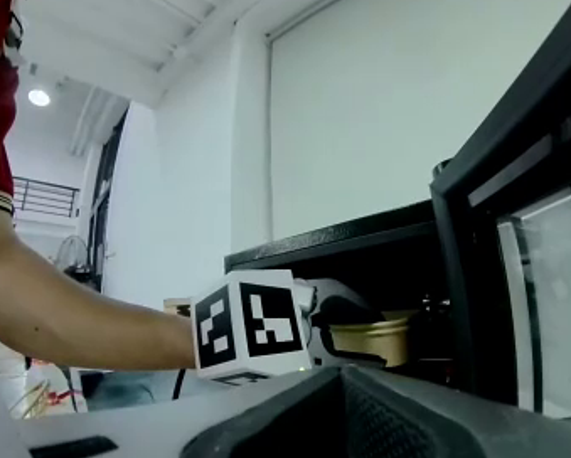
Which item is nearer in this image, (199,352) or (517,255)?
(517,255)

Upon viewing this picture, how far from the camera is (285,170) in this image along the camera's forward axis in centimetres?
128.4

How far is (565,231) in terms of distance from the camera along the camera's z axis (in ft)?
0.240

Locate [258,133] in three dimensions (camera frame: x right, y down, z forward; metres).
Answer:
(-0.155, -0.514, 1.362)

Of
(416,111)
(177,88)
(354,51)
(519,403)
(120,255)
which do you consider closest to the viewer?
(519,403)

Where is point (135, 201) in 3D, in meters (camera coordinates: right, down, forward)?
(-1.351, -0.252, 2.216)

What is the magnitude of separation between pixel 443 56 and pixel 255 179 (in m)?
1.023

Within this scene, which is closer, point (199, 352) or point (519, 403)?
point (519, 403)

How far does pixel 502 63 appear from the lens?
0.637 meters

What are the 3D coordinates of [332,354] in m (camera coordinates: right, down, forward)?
(0.042, 0.122, 0.228)

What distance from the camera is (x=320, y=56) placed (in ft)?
4.140

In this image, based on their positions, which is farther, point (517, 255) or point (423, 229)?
point (423, 229)

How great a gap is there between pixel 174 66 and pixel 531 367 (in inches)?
106.07

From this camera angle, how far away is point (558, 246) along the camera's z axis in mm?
78

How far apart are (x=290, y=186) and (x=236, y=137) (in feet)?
1.211

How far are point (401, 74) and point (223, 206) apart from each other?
0.988 metres

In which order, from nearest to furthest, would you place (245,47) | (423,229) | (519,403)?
(519,403) < (423,229) < (245,47)

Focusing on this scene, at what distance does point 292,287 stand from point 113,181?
3644 millimetres

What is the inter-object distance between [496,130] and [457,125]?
90.8cm

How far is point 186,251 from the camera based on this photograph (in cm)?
140.7

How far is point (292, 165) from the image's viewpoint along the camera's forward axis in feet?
4.123

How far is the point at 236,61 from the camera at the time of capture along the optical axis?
1.383 meters

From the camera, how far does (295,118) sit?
4.269ft
